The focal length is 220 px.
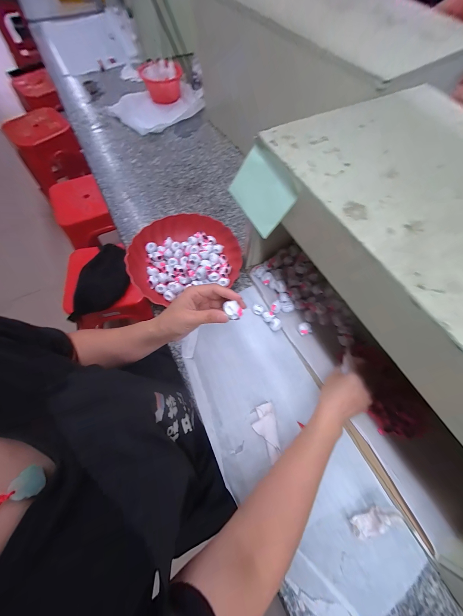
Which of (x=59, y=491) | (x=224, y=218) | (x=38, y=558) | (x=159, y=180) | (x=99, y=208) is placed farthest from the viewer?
(x=99, y=208)

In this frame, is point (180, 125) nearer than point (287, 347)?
No

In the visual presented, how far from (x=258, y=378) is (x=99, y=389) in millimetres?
264

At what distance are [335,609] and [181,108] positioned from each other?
1.381 m

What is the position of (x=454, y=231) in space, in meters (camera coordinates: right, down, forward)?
(0.211, -0.072, 0.207)

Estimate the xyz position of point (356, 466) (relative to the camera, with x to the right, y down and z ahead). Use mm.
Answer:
(209, 265, 363)

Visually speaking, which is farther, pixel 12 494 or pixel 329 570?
pixel 329 570

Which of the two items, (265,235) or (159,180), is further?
(159,180)

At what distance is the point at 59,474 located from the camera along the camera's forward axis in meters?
0.177

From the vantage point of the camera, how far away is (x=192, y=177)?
684 millimetres

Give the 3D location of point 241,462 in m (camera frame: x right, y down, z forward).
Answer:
(0.016, 0.255, 0.358)

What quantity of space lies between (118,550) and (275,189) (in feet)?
1.251

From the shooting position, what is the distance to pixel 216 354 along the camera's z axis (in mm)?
430

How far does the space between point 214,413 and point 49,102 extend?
2439 millimetres

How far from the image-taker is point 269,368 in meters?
0.423

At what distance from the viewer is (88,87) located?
0.934 metres

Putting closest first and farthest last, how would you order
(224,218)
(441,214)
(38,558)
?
(38,558) < (441,214) < (224,218)

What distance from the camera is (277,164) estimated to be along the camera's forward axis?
258 millimetres

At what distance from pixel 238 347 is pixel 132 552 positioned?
0.300m

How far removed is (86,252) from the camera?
896 millimetres

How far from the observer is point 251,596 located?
0.221m

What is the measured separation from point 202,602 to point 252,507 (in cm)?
10.1

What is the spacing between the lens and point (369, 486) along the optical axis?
0.347 metres
